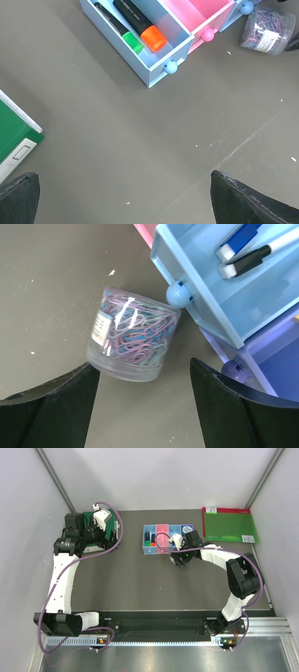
Query: Estimate the left/right move needed to align the gripper with the end tray at column 155, row 79.
Result: right 4.7 centimeters
Query: Estimate the left/right move needed to align the gripper with the highlighters at column 136, row 23.
Result: right 1.9 centimeters
Query: how far ahead along the gripper direction is the end tray at column 155, row 79
Result: about 26.9 centimeters
